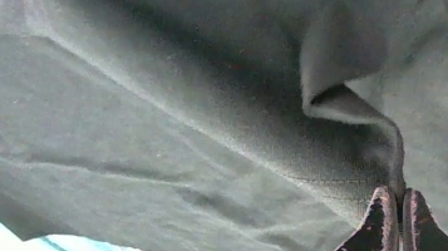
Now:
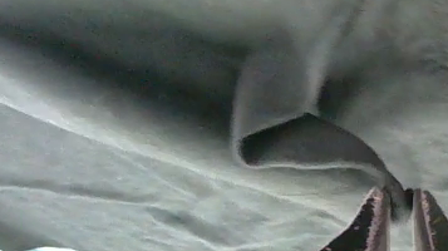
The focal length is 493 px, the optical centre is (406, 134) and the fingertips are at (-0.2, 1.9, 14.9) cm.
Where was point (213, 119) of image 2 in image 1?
[268, 92]
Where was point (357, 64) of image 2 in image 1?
[421, 34]
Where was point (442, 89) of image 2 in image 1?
out of view
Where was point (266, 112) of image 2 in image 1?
[333, 75]
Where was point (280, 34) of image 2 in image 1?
[356, 2]
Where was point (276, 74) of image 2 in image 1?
[347, 39]
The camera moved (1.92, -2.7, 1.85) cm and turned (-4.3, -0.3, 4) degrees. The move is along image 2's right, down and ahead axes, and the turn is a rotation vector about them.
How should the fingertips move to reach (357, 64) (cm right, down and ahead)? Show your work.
Match in image 1: (421, 34)
Lens distortion: small
Corrected for the turn = (421, 34) rotated by (4.3, 0.3, -4) degrees = (415, -6)
Shift in y = -6 - 64 = -70 px
Pixels from centre = -6 - 134 = -140 px
Depth = (focal length * move down - pixels from centre * move ahead) / shift = (493 * (-2.7) - (-140) * 1.85) / (-70) = (-1331.1 - (-259)) / (-70) = -1072.1 / (-70) = 15.3 cm
Right of the camera = (x - centre x) * depth / focal length = (357 - 406) * 15.3 / 493 = -1.5 cm
Down from the camera = (y - centre y) * depth / focal length = (64 - 134) * 15.3 / 493 = -2.2 cm
Offset = (right, down, depth) - fingertips = (-1.5, -2.2, 15.3) - (-0.2, 1.9, 14.9) = (-1.3, -4.1, 0.4) cm
Is that point where the fingertips would close? no
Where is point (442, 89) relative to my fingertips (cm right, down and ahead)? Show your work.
Match in image 1: out of view, so can't triangulate
Depth ≈ 15.4 cm
Right of the camera = (x - centre x) * depth / focal length = (442 - 406) * 15.4 / 493 = 1.1 cm
Down from the camera = (y - centre y) * depth / focal length = (89 - 134) * 15.4 / 493 = -1.4 cm
Offset = (right, down, depth) - fingertips = (1.1, -1.4, 15.4) - (-0.2, 1.9, 14.9) = (1.3, -3.3, 0.5) cm
Is that point where the fingertips would close? no
